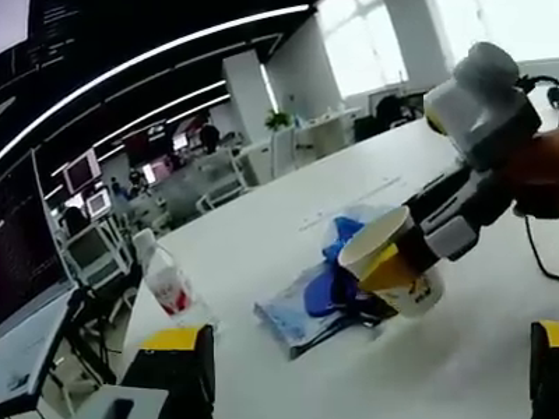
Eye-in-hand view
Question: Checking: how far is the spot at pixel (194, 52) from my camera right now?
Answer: around 15.8 feet

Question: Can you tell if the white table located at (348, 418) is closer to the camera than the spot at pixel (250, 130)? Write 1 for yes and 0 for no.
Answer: 1

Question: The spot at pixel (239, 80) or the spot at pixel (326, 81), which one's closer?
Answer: the spot at pixel (326, 81)

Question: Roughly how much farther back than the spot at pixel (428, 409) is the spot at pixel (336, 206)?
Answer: around 1.6 feet

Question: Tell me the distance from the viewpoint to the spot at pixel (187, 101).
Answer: around 19.3 feet

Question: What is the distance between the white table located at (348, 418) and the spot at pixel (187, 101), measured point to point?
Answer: around 21.4 feet

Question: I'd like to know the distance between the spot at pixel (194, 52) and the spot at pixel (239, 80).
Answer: around 3.8 feet

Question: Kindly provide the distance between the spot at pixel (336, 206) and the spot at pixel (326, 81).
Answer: around 15.5 feet

